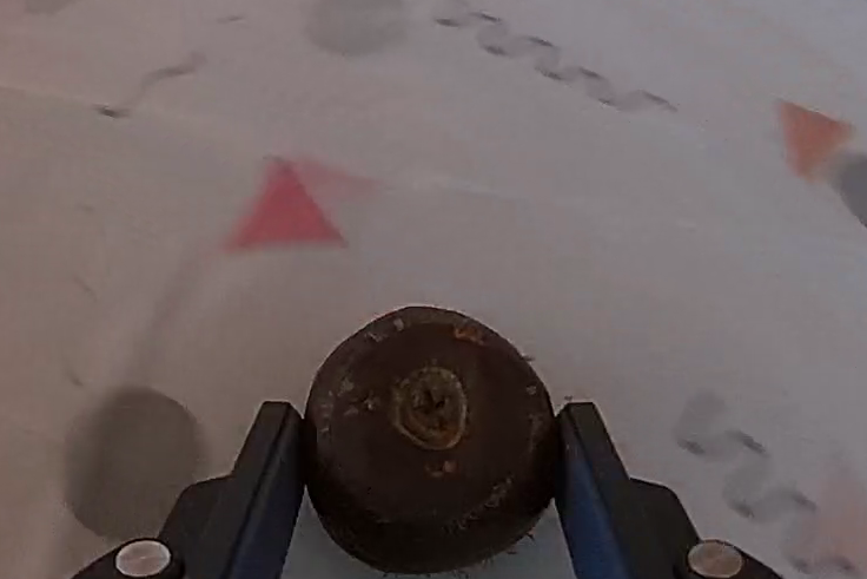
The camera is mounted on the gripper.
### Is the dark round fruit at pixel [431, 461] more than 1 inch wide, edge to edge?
Yes

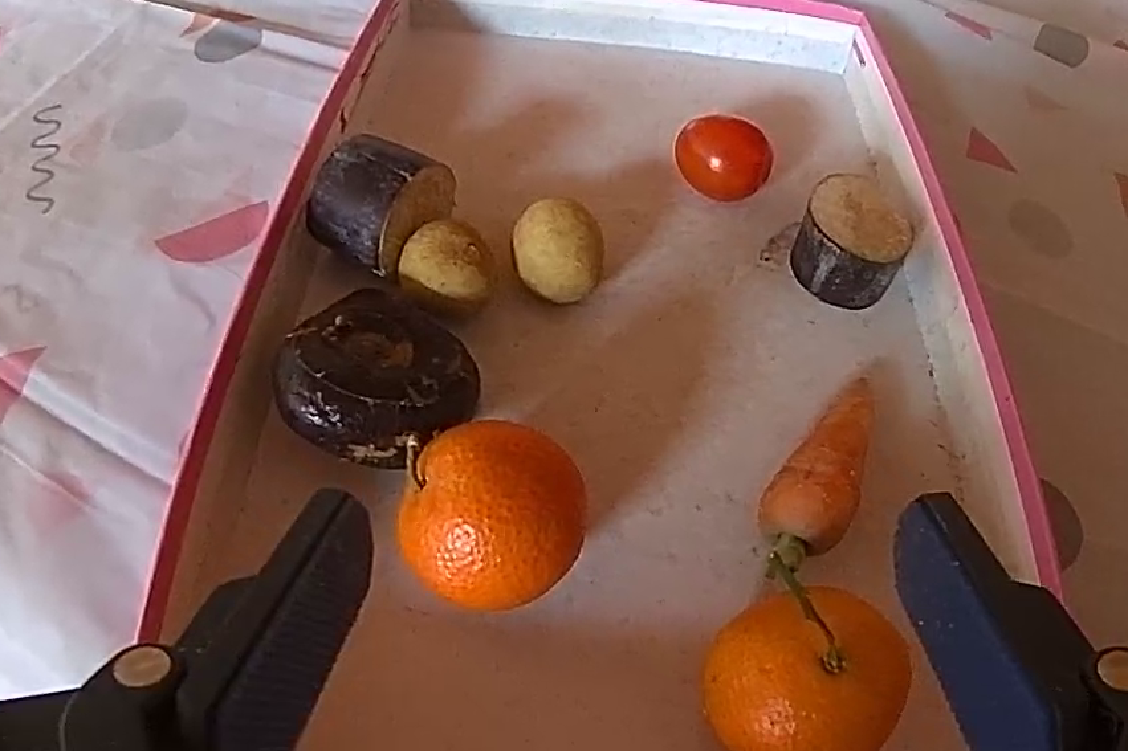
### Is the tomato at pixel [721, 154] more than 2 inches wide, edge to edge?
No

